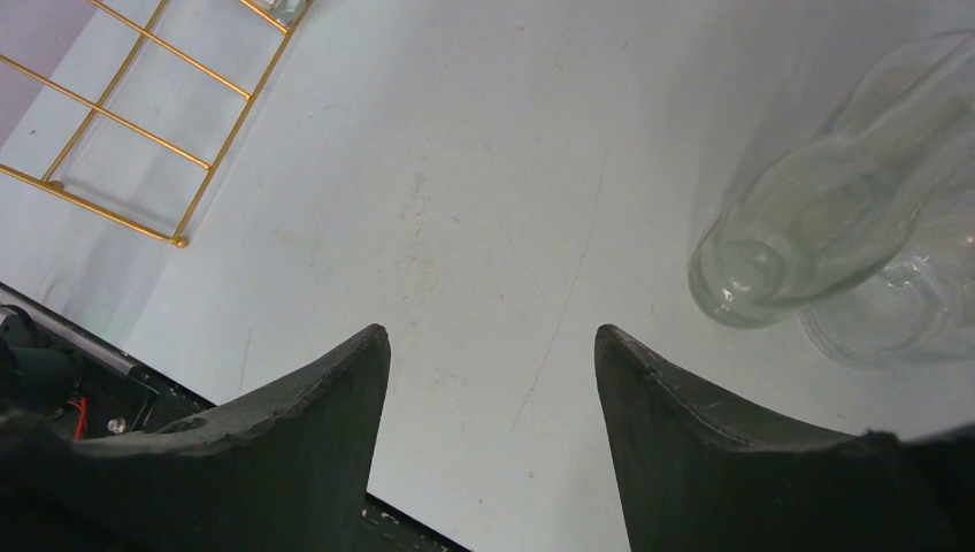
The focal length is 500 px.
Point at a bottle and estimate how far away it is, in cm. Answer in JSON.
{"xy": [818, 224], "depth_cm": 23.9}
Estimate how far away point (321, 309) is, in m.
0.453
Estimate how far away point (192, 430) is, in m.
0.075
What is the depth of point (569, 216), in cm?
43.7
